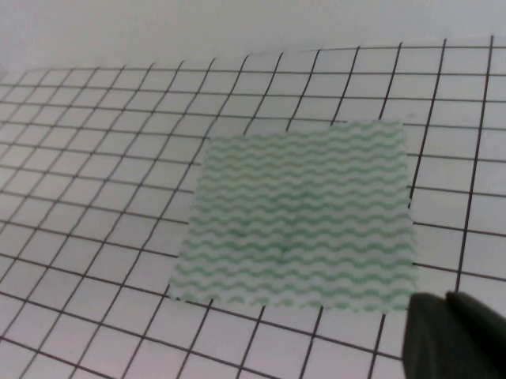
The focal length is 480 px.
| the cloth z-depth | 0.45 meters. |
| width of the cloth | 0.21 meters. |
